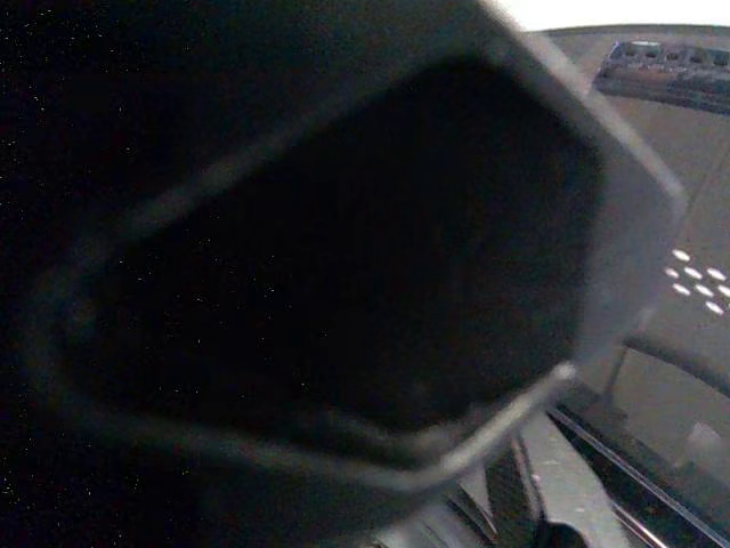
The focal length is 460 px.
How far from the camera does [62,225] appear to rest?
0.216 ft

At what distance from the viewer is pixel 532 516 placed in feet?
0.24

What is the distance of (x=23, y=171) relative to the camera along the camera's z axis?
57 mm

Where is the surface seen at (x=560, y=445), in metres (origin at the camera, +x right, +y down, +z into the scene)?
(0.035, 0.032, 0.081)

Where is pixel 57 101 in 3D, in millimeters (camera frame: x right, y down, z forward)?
(-40, -21, 58)

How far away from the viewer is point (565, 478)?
0.07m

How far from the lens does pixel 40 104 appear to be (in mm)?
58

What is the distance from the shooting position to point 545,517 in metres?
0.07

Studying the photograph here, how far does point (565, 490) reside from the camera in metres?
0.07

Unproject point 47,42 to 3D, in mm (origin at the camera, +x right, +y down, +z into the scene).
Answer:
(-38, -27, 55)

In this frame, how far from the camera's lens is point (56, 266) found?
69 mm

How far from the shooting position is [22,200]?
0.06m
